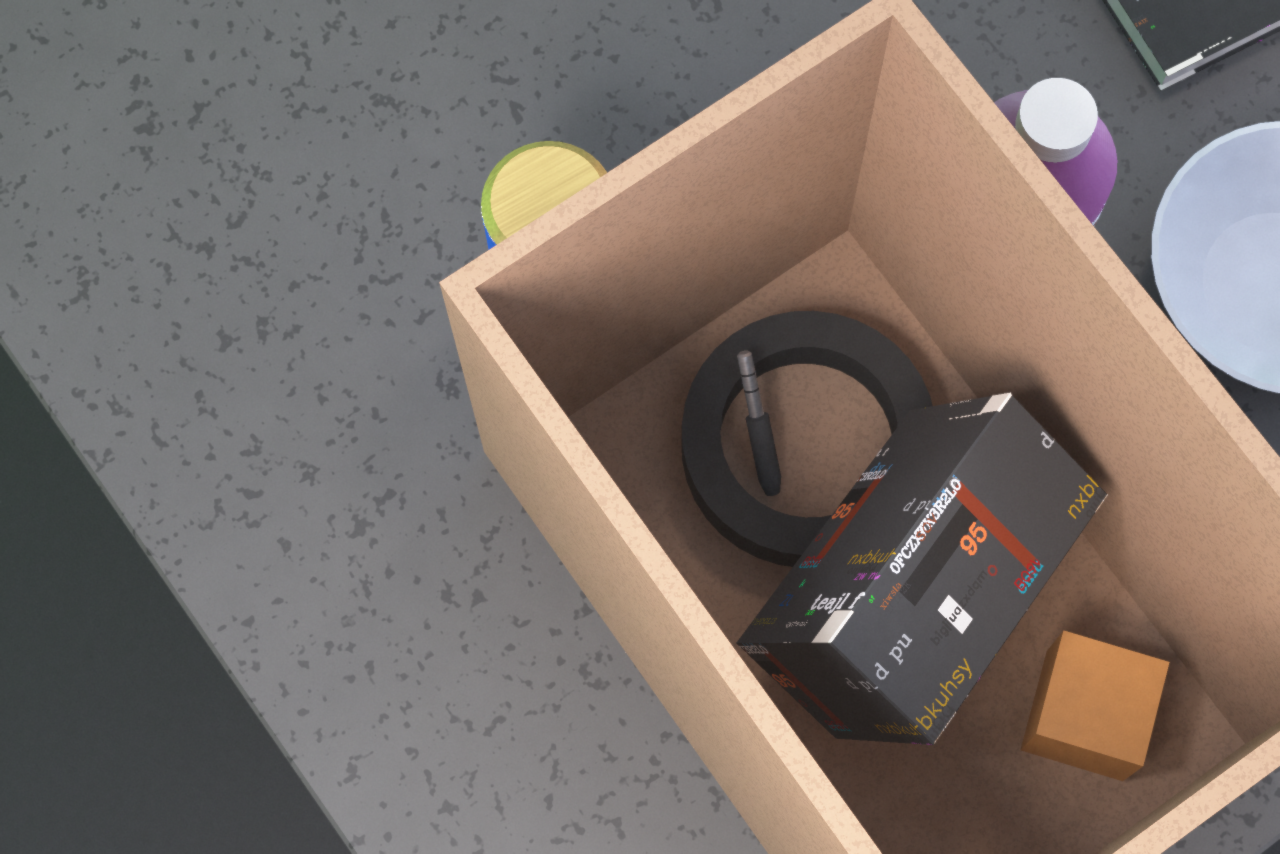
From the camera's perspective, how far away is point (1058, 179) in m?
0.94

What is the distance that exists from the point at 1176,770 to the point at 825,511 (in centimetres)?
18.3

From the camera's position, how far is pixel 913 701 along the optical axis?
89.2cm

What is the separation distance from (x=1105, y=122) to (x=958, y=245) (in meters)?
0.17

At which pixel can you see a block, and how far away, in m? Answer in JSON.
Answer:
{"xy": [1095, 706], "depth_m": 0.964}

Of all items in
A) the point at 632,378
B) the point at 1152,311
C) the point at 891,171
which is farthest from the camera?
the point at 632,378

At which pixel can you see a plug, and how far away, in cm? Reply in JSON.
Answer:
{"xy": [759, 429], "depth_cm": 101.7}

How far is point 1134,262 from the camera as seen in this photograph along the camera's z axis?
106.8 cm

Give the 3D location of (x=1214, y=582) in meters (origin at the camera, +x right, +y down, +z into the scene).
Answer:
(0.221, 0.060, 0.919)

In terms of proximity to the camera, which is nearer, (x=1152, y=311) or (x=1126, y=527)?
(x=1152, y=311)

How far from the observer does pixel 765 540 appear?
1006 millimetres

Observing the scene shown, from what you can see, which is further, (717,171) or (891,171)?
(891,171)

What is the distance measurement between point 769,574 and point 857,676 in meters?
0.14

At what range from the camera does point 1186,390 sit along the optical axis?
0.83 meters

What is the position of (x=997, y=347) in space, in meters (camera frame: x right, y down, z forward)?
(0.147, -0.033, 0.982)

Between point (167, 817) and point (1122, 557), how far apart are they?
0.87 metres

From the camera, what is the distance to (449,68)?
109.7 cm

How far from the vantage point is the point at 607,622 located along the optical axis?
1.01 metres

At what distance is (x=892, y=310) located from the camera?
3.476 ft
